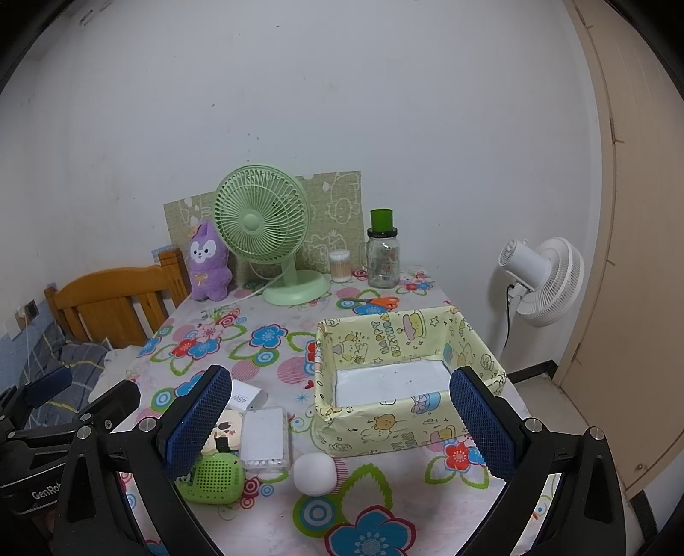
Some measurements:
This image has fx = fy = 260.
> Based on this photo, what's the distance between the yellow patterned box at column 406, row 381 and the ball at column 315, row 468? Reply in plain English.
That's roughly 178mm.
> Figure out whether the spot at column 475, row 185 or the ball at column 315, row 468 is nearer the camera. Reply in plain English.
I'd say the ball at column 315, row 468.
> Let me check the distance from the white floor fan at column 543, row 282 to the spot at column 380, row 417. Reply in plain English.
About 683mm, straight-line.
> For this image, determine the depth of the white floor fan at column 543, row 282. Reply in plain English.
Close to 594mm.
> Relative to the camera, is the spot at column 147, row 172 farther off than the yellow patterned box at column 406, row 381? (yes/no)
yes
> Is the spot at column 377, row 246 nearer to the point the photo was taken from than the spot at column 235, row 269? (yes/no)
yes
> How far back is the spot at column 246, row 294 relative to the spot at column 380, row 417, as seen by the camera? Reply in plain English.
Around 471mm, I think.
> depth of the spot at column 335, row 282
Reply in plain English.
Roughly 696mm from the viewpoint.
